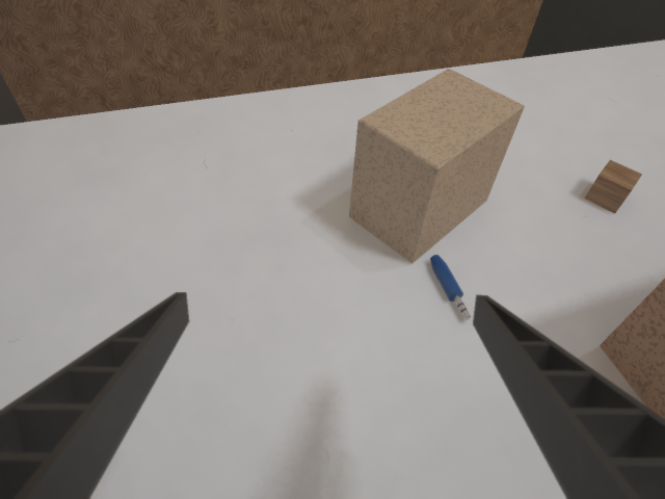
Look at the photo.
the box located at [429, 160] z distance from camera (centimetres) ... 21.9
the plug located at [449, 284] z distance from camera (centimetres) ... 25.2
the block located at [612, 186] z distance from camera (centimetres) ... 29.4
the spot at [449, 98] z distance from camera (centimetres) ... 25.2
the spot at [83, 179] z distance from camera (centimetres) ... 30.4
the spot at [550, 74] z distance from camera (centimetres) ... 41.0
